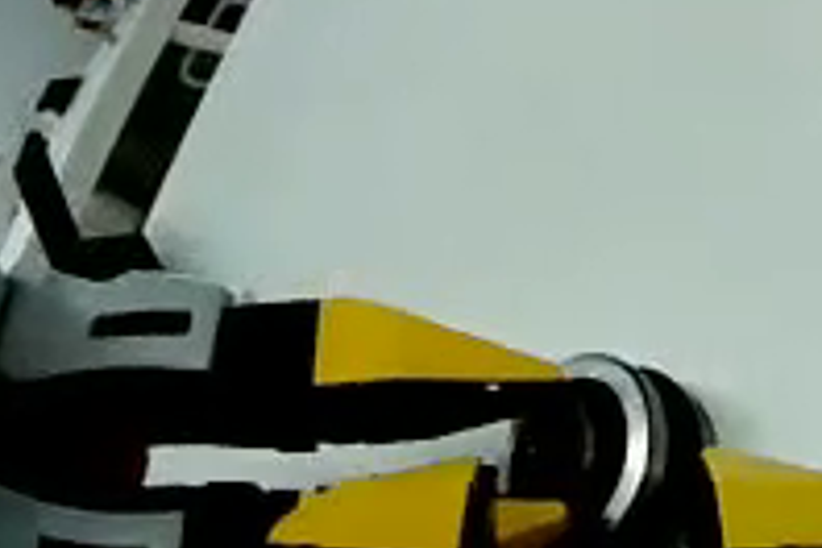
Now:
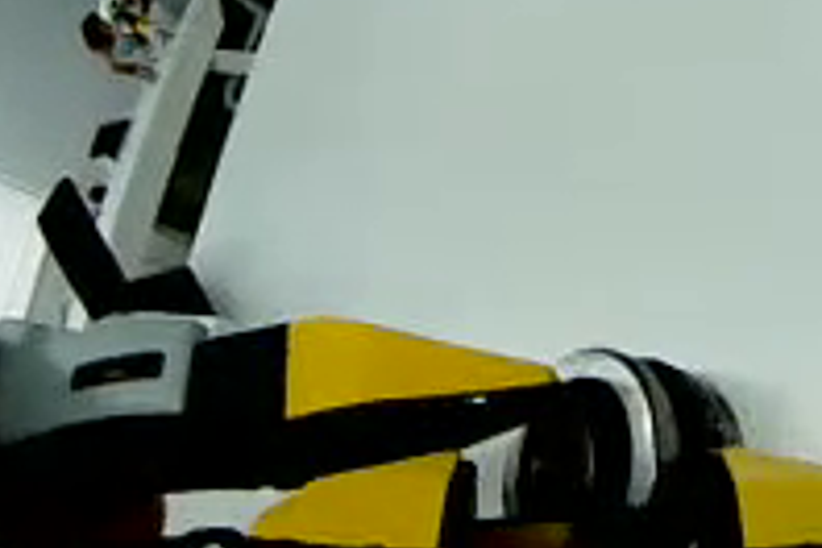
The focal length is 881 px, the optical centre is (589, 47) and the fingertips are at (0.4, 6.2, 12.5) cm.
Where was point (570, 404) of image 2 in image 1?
[573, 399]
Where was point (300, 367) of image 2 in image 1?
[330, 341]
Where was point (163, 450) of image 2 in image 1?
[184, 402]
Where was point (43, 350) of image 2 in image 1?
[62, 296]
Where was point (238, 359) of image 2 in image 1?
[265, 326]
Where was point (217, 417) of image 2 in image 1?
[239, 377]
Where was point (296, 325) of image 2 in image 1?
[327, 303]
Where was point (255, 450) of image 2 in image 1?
[272, 410]
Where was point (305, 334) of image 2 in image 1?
[336, 311]
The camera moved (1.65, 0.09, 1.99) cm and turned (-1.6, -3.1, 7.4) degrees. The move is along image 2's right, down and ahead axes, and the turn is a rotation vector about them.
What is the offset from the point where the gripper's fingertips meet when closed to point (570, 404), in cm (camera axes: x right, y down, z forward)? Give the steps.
Match in image 1: (573, 399)
Lens distortion: significant, but it mostly cancels in the depth
With the camera's turn undone = (573, 399) rotated by (1.6, 3.1, -7.4) degrees = (664, 368)
Parallax in x = 664 - 570 = 94 px
Pixels from centre = 664 - 589 = 75 px
Depth = (focal length * move right - pixels from centre * move ahead) / parallax = (881 * 1.65 - 75 * 1.99) / 94 = (1453.65 - 149.25) / 94 = 1304.4 / 94 = 13.9 cm
Right of the camera: about -0.3 cm
Down from the camera: about 5.9 cm
Offset = (right, down, depth) - fingertips = (-0.3, 5.9, 13.9) - (0.4, 6.2, 12.5) = (-0.7, -0.3, 1.4) cm
Between the fingers? maybe
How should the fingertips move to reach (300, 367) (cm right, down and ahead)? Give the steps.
Match in image 1: (330, 341)
Lens distortion: significant, but it mostly cancels in the depth
With the camera's turn undone = (330, 341) rotated by (1.6, 3.1, -7.4) degrees = (420, 337)
Parallax in x = 420 - 300 = 120 px
Pixels from centre = 420 - 589 = -169 px
Depth = (focal length * move right - pixels from centre * move ahead) / parallax = (881 * 1.65 - (-169) * 1.99) / 120 = (1453.65 - (-336.31)) / 120 = 1789.96 / 120 = 14.9 cm
Right of the camera: about -5.3 cm
Down from the camera: about 5.9 cm
Offset = (right, down, depth) - fingertips = (-5.3, 5.9, 14.9) - (0.4, 6.2, 12.5) = (-5.7, -0.3, 2.4) cm
Between the fingers? no
